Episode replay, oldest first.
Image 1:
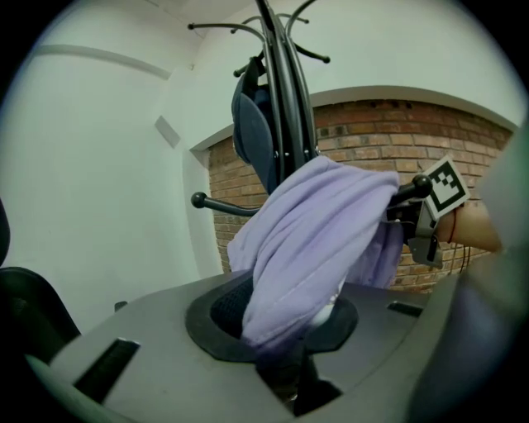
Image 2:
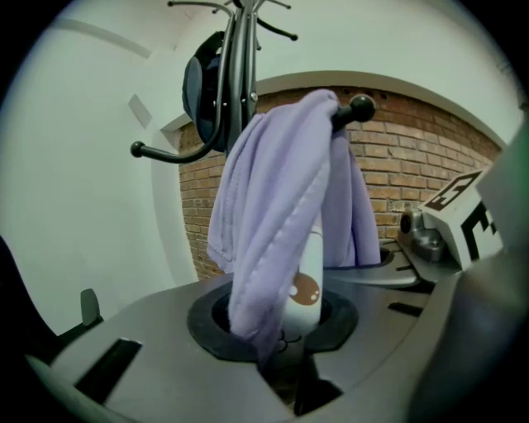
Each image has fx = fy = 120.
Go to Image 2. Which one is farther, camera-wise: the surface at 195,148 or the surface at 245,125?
surface at 195,148
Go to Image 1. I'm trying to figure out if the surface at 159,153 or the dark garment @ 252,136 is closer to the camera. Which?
dark garment @ 252,136
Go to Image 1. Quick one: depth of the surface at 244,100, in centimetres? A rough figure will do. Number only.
13
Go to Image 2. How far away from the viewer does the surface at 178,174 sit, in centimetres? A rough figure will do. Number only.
76
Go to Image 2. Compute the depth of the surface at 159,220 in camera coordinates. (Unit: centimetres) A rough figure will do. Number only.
64
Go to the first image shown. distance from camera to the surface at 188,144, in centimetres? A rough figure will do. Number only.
71
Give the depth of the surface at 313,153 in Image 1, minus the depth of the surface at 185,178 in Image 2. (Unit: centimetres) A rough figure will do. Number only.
-60
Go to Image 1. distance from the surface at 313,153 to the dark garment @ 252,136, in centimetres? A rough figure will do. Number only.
8
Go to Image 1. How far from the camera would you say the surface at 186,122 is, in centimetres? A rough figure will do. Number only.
69
